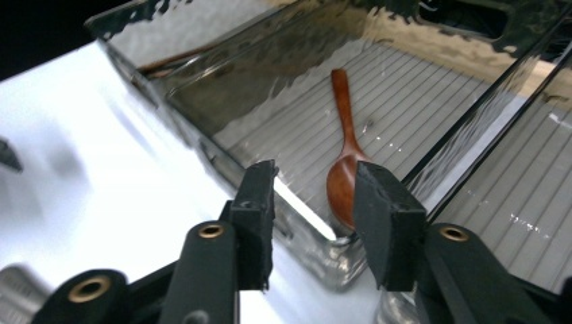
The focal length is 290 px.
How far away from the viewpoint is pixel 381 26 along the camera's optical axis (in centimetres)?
32.1

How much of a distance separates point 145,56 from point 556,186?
0.396 meters

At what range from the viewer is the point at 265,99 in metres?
0.261

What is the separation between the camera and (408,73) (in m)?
0.292

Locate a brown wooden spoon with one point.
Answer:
[344,168]

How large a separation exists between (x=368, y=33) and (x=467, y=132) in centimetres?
19.0

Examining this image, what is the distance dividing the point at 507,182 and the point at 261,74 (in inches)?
7.87

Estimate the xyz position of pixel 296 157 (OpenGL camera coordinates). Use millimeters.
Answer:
(9, 4, -243)

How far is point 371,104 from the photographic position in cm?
26.9

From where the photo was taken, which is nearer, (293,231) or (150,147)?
(293,231)

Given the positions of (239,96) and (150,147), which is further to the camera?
(150,147)

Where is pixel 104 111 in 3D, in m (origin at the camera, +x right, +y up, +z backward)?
(-0.200, 0.056, -0.322)

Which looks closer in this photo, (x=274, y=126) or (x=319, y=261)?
(x=319, y=261)

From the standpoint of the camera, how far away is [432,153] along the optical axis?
0.136 m

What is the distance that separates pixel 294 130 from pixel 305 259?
0.126 metres

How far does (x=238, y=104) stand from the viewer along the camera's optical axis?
24.3 cm

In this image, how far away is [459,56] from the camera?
28.1 centimetres

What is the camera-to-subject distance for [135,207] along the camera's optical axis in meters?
0.234
